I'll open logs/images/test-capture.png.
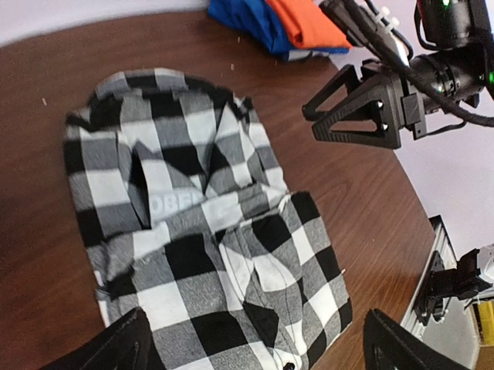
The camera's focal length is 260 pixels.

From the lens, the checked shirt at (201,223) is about 241 mm away.
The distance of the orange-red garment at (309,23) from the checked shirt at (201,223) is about 402 mm.
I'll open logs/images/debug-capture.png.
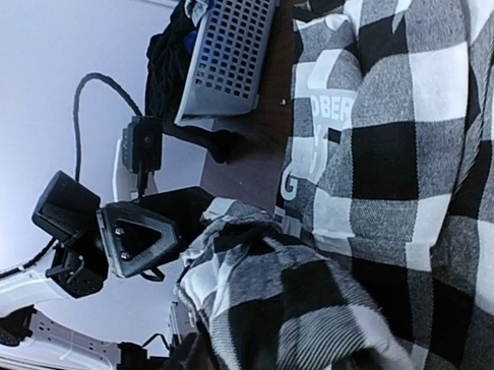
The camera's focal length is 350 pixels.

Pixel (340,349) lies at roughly 81 mm from the camera.
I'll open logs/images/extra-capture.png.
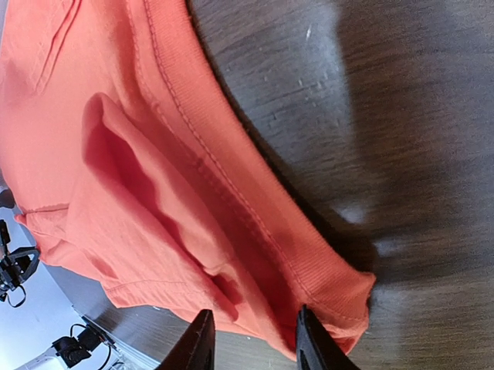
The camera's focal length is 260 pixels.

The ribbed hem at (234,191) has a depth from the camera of 93 mm.
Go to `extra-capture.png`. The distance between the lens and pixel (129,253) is 145 mm.
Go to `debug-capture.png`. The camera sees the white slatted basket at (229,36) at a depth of 412 mm.
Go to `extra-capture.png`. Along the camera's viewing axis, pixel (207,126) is 88 mm out.
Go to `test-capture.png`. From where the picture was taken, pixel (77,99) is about 241 mm away.
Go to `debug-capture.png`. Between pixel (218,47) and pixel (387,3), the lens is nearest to pixel (387,3).
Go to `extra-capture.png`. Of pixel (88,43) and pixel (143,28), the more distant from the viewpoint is pixel (88,43).
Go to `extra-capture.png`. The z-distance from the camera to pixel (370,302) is 96 mm.
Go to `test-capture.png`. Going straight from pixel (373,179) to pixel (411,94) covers 321 mm.
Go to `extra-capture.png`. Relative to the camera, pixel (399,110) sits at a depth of 62 mm.
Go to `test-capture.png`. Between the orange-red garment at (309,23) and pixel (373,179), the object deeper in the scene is pixel (373,179).
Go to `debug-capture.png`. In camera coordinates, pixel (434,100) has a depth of 151 mm.
